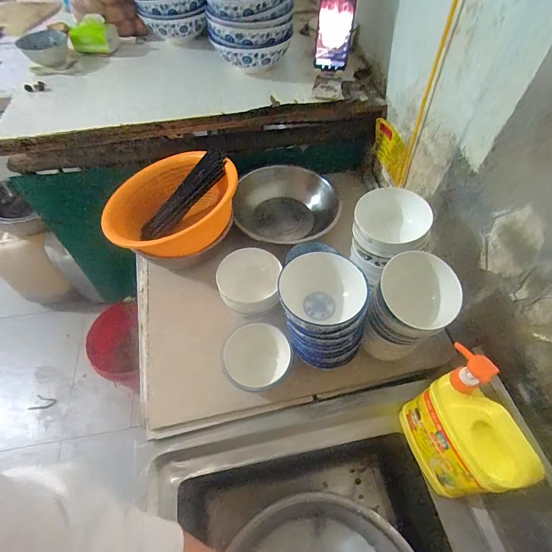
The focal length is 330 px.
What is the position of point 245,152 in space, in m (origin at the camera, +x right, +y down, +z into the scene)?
(-0.082, -0.334, 0.907)

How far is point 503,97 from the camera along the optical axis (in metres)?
0.489

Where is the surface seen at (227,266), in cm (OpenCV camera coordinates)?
(-9.7, -1.9, 67.1)

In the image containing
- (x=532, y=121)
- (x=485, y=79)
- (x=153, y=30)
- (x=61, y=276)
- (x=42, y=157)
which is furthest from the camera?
(x=61, y=276)

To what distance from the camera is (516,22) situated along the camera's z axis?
0.454 meters

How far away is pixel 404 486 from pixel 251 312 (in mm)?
490

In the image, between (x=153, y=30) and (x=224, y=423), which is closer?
(x=224, y=423)

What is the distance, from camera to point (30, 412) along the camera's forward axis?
134.5 cm

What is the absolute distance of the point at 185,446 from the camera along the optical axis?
590 mm

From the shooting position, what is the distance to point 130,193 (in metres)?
0.771

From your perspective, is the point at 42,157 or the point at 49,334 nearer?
the point at 42,157

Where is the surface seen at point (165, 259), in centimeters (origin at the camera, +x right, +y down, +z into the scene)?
(-23.8, -3.6, 72.1)

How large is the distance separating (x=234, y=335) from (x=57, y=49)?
3.054 ft

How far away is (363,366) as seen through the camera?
64.7cm

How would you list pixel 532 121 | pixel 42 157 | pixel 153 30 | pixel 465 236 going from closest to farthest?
1. pixel 532 121
2. pixel 465 236
3. pixel 42 157
4. pixel 153 30

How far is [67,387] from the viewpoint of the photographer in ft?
4.580

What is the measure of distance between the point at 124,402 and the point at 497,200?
1.396 meters

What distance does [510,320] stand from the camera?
521 millimetres

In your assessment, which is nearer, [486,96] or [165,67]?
[486,96]

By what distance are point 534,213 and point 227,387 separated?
22.27 inches

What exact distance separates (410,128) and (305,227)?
31.4cm

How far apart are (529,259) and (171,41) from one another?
1061 mm

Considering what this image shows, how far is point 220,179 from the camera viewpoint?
0.712 metres
